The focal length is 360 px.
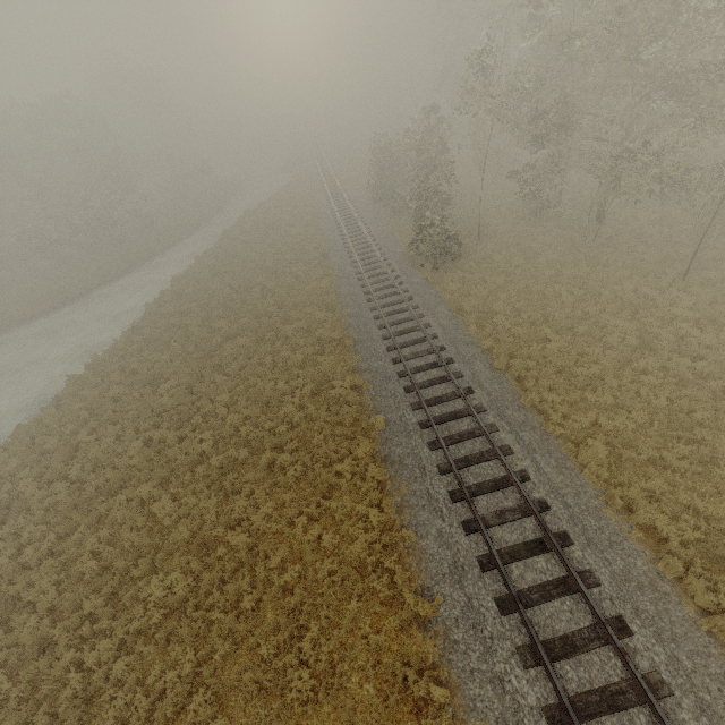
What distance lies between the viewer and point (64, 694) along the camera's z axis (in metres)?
9.28

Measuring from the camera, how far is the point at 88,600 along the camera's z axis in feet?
35.9

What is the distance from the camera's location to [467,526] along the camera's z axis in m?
10.2

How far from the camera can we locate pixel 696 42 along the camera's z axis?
51.8ft

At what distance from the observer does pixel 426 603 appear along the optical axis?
358 inches

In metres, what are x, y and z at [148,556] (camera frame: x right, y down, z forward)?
(-6.92, 6.29, 11.74)

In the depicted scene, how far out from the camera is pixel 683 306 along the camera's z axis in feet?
52.2

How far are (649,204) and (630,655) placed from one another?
27.0 metres

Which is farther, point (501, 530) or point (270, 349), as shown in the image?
point (270, 349)

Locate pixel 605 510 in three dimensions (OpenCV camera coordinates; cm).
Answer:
(675, 410, 1006)

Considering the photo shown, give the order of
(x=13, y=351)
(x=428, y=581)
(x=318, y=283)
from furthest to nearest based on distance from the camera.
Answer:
(x=13, y=351) → (x=318, y=283) → (x=428, y=581)

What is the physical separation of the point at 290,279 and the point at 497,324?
15.5 metres

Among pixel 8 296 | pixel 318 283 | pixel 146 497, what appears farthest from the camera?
pixel 8 296

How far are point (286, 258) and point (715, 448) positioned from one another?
91.8 feet

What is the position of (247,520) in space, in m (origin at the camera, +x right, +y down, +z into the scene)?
(-3.99, 5.49, 12.59)

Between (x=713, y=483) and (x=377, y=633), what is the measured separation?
10.4 m

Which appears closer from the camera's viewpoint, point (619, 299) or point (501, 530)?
point (501, 530)

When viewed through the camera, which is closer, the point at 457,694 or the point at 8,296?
the point at 457,694

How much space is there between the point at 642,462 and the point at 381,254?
63.8 ft

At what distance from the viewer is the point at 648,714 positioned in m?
6.94

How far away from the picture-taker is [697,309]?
15.9 meters
